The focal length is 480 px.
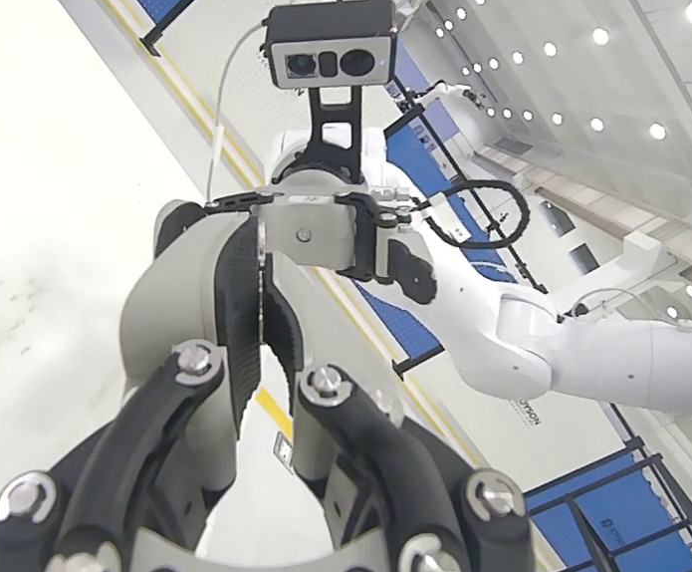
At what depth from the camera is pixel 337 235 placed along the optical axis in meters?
0.276

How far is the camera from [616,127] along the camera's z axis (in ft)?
21.912

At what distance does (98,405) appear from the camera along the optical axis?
0.335 meters

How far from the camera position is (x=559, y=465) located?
3865mm

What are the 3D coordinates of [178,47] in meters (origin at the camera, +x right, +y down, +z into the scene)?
(-1.073, -1.551, 2.883)

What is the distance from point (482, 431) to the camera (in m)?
3.869

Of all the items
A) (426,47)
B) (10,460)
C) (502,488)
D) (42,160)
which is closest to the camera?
(502,488)

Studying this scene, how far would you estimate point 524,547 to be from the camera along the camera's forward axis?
0.255ft

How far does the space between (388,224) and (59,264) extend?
0.277 m

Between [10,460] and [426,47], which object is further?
[426,47]

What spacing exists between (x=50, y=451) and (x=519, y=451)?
4065 mm

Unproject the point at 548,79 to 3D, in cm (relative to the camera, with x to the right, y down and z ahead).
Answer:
(291.4, -298.7, 711.9)

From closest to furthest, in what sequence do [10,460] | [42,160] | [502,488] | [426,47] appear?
[502,488] → [10,460] → [42,160] → [426,47]

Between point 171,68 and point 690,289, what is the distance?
6.311 meters

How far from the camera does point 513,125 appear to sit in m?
7.308

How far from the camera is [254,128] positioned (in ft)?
10.096

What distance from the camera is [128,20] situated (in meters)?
2.803

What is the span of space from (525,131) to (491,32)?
150.7 centimetres

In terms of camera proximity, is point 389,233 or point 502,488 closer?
point 502,488

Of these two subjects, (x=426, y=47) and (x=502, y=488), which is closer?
(x=502, y=488)

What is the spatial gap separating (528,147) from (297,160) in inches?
304.13

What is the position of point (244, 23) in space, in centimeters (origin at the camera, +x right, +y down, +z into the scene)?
(-62.2, -164.1, 282.3)

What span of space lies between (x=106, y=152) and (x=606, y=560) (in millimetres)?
2192
